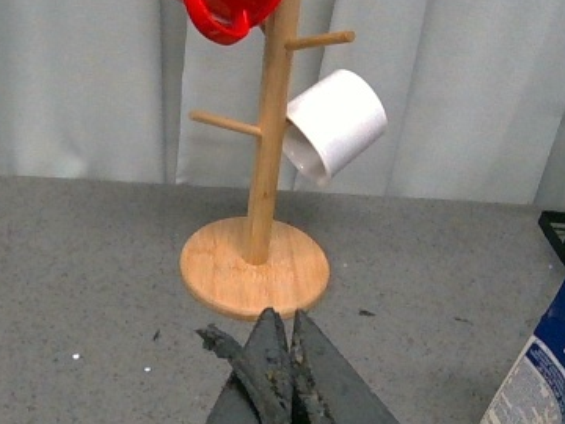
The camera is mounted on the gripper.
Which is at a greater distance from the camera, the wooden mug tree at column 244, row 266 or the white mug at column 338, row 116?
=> The wooden mug tree lies farther out.
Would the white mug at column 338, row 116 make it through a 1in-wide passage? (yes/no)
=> no
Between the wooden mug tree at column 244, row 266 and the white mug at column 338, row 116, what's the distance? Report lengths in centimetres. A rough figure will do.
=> Straight line: 15cm.
